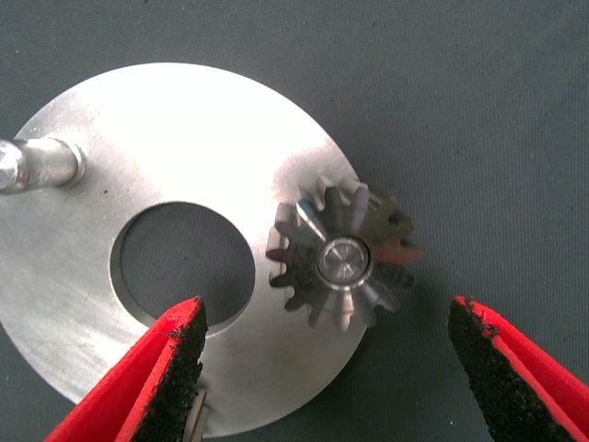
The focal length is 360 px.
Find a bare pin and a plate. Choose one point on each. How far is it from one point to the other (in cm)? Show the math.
Bare pin: pixel (37, 165), depth ≈ 9.6 cm
Plate: pixel (184, 128), depth ≈ 11.2 cm
Offset across the image ≈ 3.8 cm
Depth offset = 11.2 - 9.6 = 1.6 cm
Straight-line distance = √(offset across the image² + depth offset²) = √(3.8² + 1.6²) = 4.1 cm
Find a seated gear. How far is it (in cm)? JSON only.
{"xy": [342, 260], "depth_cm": 9.4}
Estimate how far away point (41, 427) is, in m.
0.143
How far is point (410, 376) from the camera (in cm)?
14.2
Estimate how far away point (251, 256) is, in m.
0.129
